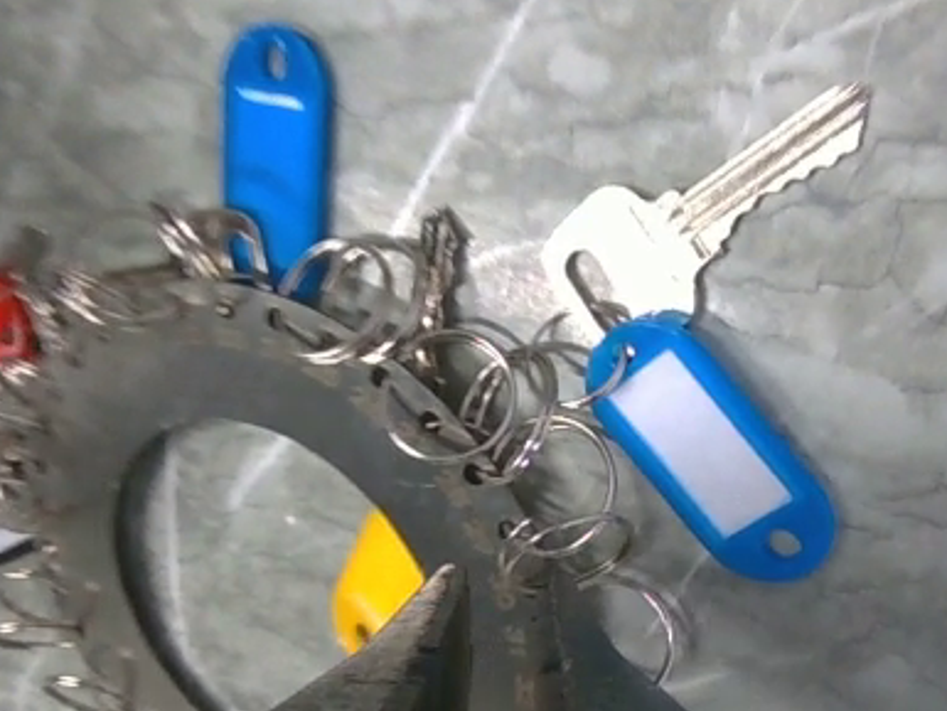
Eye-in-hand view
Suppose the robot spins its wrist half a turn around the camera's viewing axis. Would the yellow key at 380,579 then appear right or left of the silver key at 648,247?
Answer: Right
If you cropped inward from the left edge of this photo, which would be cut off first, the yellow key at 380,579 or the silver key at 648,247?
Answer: The yellow key
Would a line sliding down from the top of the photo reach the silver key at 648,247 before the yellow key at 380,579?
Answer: Yes
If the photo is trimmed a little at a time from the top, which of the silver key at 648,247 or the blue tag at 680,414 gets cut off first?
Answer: The silver key
